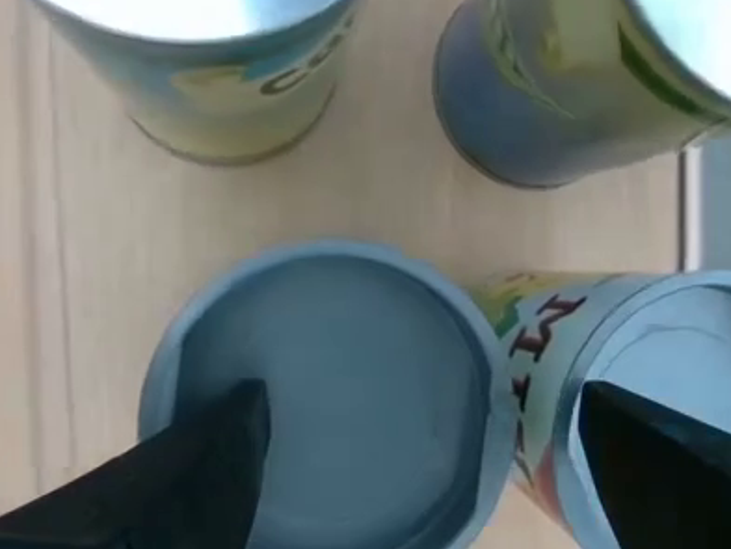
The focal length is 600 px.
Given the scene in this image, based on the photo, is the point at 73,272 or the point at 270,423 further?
the point at 73,272

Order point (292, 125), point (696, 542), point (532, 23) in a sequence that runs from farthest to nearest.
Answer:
point (292, 125) → point (532, 23) → point (696, 542)

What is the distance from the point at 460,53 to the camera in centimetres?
16.6

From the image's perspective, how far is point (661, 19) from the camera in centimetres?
9.7

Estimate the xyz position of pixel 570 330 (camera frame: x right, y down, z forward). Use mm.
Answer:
(41, 11, 119)

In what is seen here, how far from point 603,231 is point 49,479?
8.36 inches

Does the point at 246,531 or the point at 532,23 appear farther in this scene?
the point at 532,23

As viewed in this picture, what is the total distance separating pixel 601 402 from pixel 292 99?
0.085m

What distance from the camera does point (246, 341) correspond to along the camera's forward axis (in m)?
0.109

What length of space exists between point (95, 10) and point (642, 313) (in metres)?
0.104

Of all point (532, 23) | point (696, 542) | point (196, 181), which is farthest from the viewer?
point (196, 181)

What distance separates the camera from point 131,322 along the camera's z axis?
0.577ft

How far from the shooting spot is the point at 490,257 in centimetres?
19.4

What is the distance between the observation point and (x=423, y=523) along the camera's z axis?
11.5 cm

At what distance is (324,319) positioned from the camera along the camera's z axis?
11.2cm

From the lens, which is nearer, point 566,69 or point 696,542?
point 696,542

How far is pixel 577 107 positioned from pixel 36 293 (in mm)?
187

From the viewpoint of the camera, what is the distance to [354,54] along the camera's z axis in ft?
0.613

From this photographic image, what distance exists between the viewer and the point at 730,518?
67 millimetres

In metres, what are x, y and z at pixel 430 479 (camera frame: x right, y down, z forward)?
(0.013, 0.040, 0.116)

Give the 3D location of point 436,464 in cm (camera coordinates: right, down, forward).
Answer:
(1.4, 3.7, 11.6)

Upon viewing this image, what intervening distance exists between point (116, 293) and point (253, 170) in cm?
5.4

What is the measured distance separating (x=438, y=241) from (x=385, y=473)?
0.305 ft
